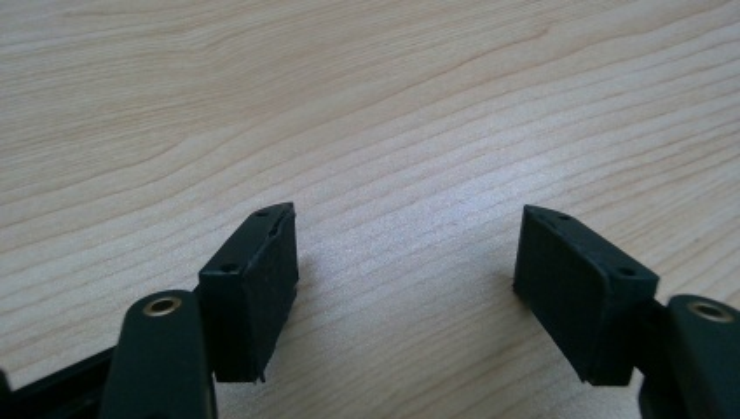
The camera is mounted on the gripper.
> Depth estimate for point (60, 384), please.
0.058 meters
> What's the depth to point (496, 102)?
0.141 meters
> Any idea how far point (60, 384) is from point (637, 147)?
0.165 meters
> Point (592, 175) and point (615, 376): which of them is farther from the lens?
point (592, 175)
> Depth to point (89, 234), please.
0.113 meters
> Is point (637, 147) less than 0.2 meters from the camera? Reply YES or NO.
YES
